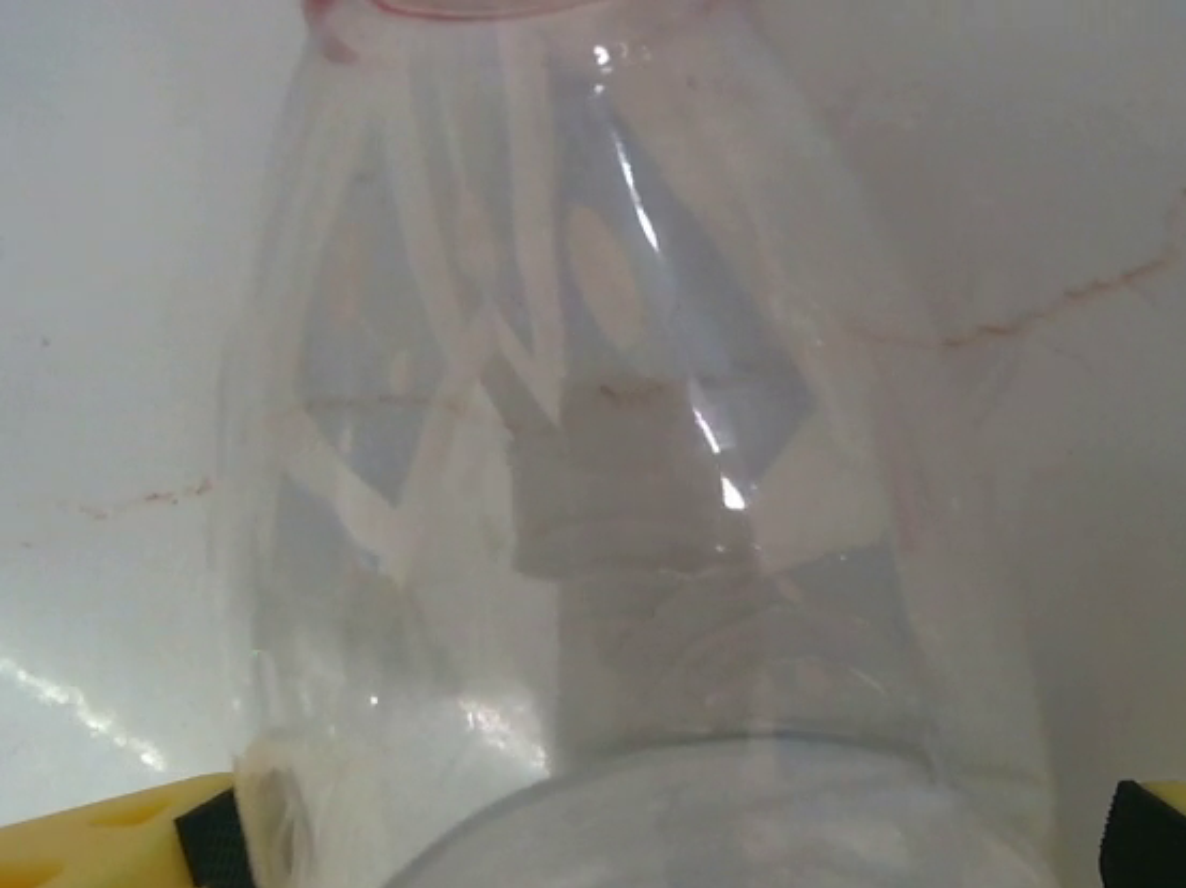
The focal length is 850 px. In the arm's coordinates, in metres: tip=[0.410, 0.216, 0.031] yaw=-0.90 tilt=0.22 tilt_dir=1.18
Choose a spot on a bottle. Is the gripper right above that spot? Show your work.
Bottle: pixel (623, 620)
Going straight down, the gripper lands at: (703, 764)
Error right in the image ≈ -0.011 m
Error up in the image ≈ 0.017 m
Image right, in the arm's axes = (cos(yaw), sin(yaw)) = (cos(-0.90), sin(-0.90)) = (0.622, -0.783)
Image up, in the arm's axes = (-sin(yaw), cos(yaw)) = (0.783, 0.622)
Move = error right × image right + error up × image up = -0.011 × (0.622, -0.783) + 0.017 × (0.783, 0.622) = (0.006, 0.019) m
Target = tip + move = (0.410, 0.216) + (0.006, 0.019) = (0.416, 0.235) m
Distance to move = √(0.006² + 0.019²) = 0.01992 m
Lined up (within 0.02 m)? 0.01992 < 0.02, so yes
